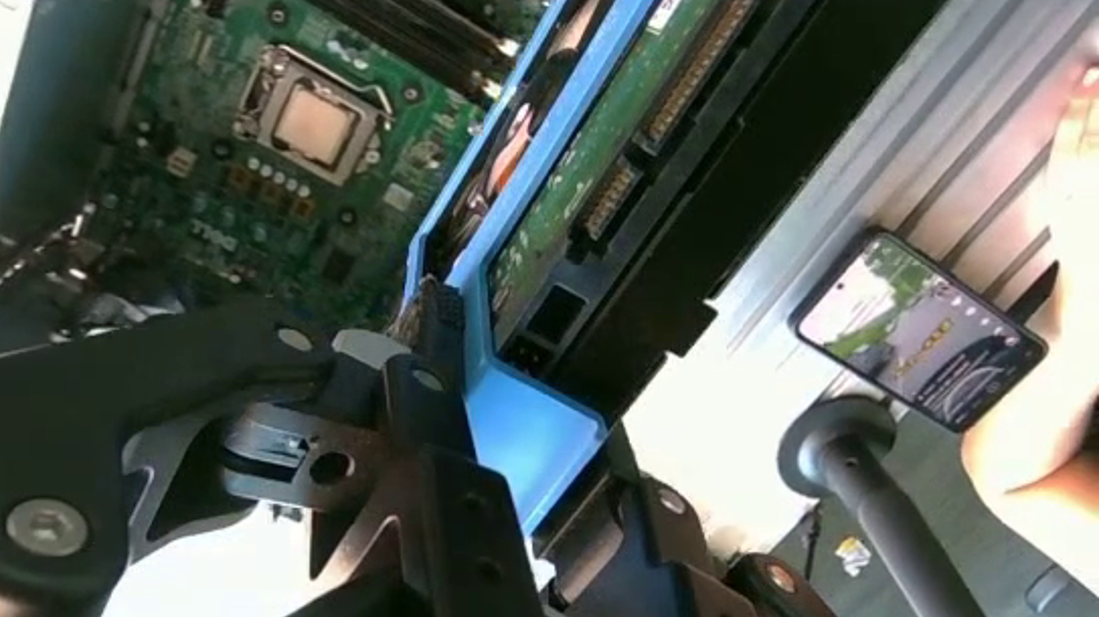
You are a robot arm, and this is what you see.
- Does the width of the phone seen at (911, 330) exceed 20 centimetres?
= no
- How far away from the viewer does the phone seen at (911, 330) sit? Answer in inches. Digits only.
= 19.5
